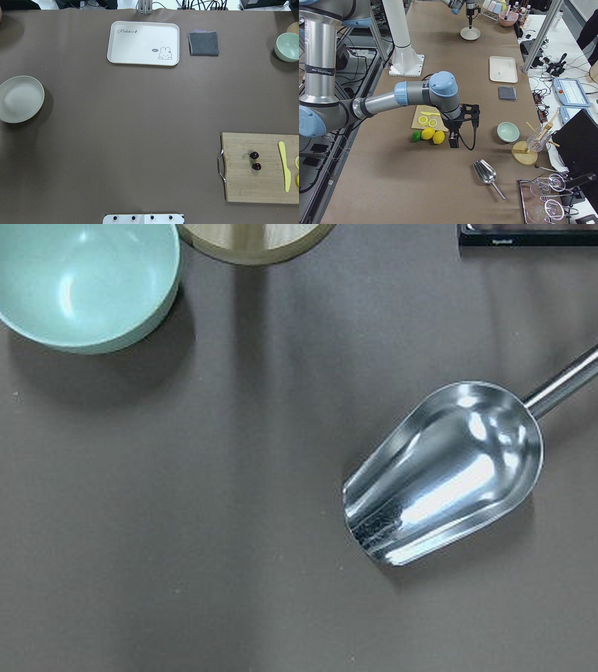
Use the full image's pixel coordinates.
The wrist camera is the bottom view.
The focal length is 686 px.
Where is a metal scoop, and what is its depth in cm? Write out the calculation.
Position in the image: (446, 472)
Edge pixels: (445, 386), (538, 478)
Size in pixels = sqrt((538 - 445)**2 + (478 - 386)**2) = 131 px
Real size ~ 9.1 cm
Depth = focal length * real size / size in pixels = 686 * 9.1 / 131 = 47.7 cm
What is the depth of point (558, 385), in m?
0.47
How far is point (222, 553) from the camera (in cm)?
48.6
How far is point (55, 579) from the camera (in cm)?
47.7
